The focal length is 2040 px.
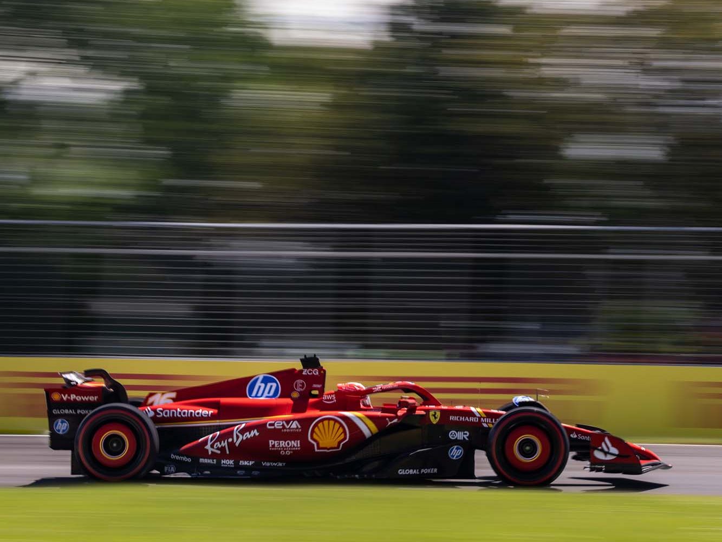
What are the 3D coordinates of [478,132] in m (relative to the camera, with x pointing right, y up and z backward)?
(1.72, 2.02, -29.84)

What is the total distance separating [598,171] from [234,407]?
15641mm

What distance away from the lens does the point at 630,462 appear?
14.1m

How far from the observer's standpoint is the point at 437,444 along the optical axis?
14.2 metres

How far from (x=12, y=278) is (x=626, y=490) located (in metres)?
9.46

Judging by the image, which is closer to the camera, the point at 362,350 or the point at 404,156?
the point at 362,350

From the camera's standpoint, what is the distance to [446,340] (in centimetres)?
2102

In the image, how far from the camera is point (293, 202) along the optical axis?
30.2 metres

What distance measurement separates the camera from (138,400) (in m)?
15.6

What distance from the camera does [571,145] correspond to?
97.6ft

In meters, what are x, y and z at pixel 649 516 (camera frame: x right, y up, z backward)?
(1.62, -1.38, -11.49)

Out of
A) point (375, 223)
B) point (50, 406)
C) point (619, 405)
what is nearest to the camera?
point (50, 406)

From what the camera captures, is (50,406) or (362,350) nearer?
(50,406)

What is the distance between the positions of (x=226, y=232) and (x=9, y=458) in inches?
202

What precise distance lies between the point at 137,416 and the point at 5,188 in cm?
1566

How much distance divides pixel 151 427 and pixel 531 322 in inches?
293

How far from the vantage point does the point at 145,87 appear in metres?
30.4

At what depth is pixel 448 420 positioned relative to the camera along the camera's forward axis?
1421 cm

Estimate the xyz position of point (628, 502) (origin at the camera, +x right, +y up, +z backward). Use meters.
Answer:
(1.66, -1.44, -12.67)

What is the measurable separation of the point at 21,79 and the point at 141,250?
31.0ft

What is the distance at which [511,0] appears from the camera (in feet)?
100

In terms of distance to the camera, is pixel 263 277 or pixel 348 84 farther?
pixel 348 84

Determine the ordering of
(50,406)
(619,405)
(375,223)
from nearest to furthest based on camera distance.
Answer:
(50,406) → (619,405) → (375,223)
